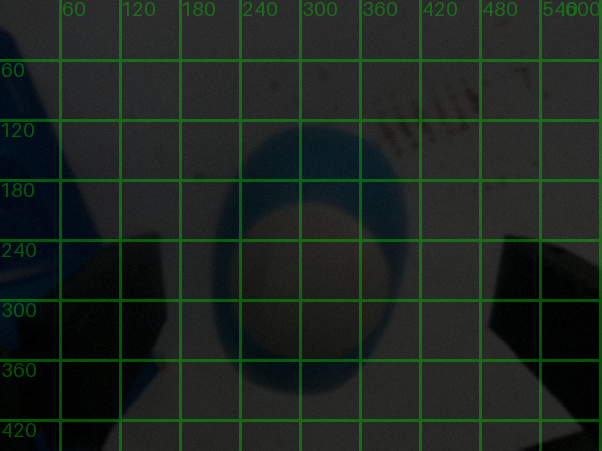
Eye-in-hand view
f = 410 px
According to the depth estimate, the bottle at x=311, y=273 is 7.5 cm from the camera.
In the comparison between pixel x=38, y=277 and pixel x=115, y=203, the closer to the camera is pixel x=38, y=277.
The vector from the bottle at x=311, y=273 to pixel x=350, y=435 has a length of 25.9 cm.
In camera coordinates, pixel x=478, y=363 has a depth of 28.2 cm.
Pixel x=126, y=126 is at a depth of 26.4 cm.
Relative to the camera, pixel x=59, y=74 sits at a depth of 26.0 cm.
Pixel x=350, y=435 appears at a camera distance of 29.0 cm.
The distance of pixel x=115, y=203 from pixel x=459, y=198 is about 22.7 cm.
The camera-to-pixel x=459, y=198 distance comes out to 26.7 cm.
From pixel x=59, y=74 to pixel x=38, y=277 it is 14.0 cm.
